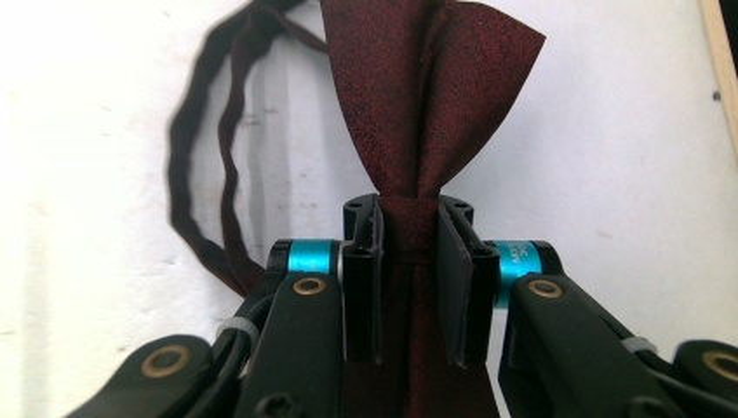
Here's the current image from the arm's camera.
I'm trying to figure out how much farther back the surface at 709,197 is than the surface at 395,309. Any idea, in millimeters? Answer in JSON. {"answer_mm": 34}
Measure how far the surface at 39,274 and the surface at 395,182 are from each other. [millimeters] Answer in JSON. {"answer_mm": 147}
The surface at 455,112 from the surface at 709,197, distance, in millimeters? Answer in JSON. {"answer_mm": 99}
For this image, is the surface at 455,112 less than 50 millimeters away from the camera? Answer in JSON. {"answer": false}
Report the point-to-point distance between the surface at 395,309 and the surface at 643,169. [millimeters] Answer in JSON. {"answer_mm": 100}
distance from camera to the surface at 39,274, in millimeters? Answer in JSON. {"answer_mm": 144}
